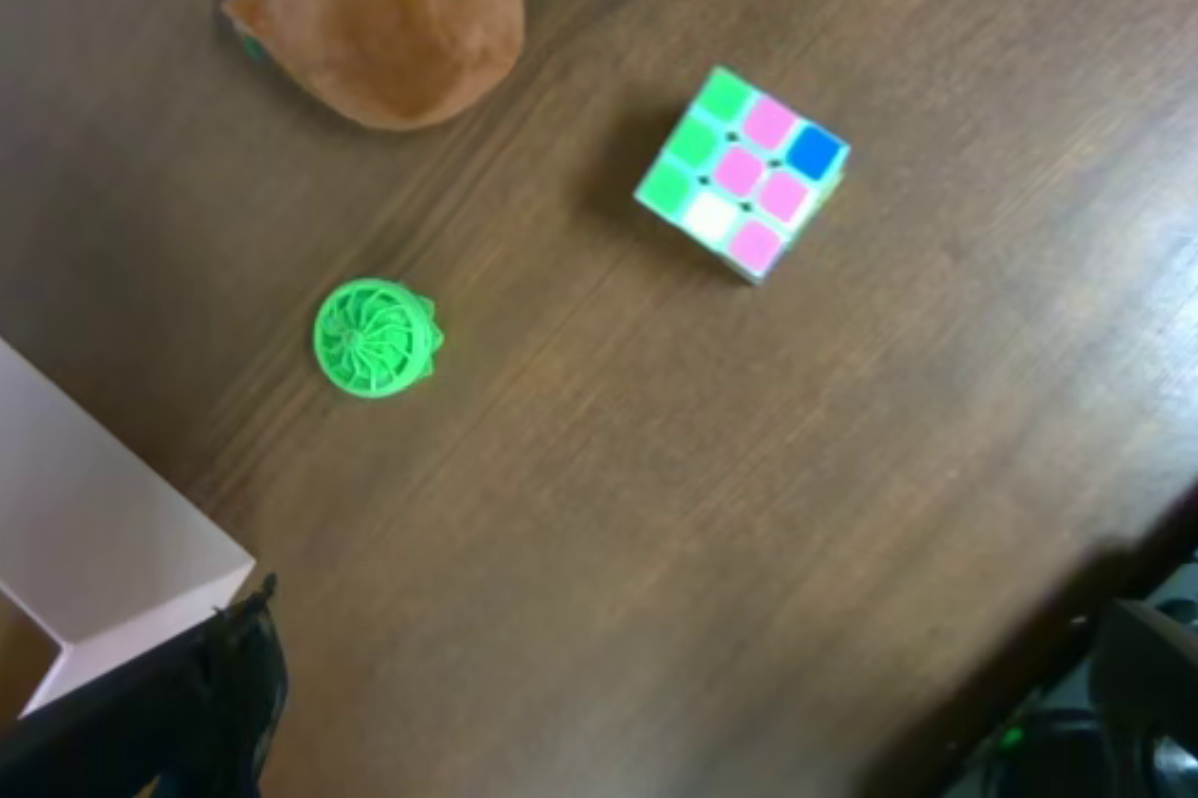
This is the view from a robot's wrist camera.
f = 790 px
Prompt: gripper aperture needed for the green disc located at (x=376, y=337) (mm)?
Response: 53mm.

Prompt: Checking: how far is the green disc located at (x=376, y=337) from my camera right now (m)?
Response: 0.341m.

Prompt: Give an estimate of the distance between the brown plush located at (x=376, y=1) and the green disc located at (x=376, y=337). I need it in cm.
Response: 13.5cm.

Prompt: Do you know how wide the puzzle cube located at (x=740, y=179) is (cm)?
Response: 5.7cm.

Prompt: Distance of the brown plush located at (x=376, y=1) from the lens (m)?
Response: 0.279m.

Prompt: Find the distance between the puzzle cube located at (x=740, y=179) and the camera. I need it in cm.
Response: 28.5cm.

